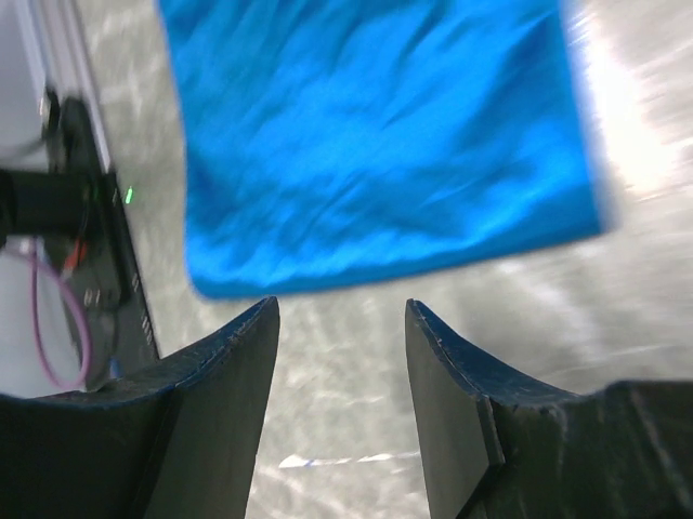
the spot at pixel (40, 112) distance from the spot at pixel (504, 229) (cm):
46.1
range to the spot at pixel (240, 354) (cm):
10.3
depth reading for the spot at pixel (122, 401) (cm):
6.0
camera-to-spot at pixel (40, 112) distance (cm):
41.8
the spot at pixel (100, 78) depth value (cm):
37.6
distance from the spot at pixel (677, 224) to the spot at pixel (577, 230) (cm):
3.5
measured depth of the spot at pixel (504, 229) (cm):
19.2
